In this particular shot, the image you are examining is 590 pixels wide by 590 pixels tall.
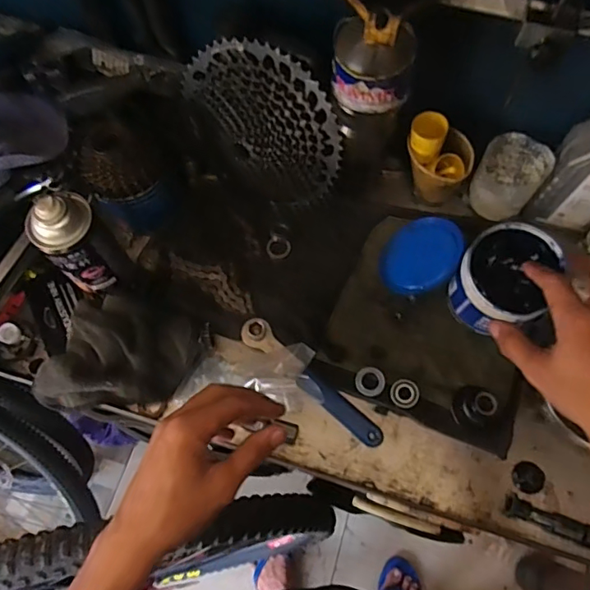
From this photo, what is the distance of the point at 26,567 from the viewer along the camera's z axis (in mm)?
636

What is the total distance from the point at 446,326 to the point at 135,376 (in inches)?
14.12

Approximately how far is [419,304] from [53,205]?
0.404 metres

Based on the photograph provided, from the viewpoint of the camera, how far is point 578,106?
52.2 cm

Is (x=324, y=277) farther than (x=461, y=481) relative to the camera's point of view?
Yes

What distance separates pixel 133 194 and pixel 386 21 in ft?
1.086

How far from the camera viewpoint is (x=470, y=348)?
58.6 centimetres

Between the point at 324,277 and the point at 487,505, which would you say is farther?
the point at 324,277

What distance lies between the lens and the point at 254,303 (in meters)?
0.608

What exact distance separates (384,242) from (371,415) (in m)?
0.210

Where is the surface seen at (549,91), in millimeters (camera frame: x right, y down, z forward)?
(265, -212, 530)

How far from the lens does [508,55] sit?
53.6 cm

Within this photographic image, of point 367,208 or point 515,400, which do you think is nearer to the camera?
point 515,400

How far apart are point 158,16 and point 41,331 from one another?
0.382 meters

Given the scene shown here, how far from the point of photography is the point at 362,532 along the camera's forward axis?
4.295ft

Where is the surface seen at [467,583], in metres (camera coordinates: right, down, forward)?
(0.418, 0.699, 1.236)

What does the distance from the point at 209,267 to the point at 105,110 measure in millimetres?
236

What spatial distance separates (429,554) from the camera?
4.163 ft

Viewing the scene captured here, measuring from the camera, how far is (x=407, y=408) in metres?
0.557

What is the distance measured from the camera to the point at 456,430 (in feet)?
1.804

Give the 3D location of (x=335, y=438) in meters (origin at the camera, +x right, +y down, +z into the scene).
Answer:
(0.044, 0.156, 0.555)
